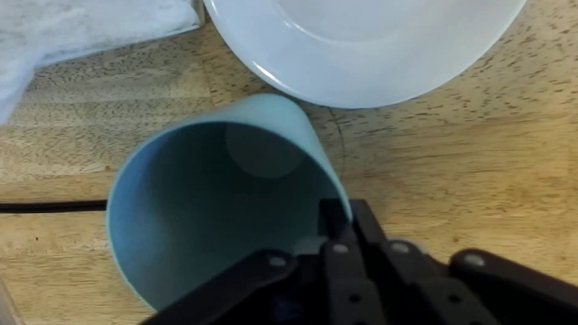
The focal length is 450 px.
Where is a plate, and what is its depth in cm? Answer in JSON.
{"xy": [358, 15], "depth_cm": 23.5}
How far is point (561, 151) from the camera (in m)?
0.250
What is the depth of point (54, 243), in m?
0.356
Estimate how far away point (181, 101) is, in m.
0.283
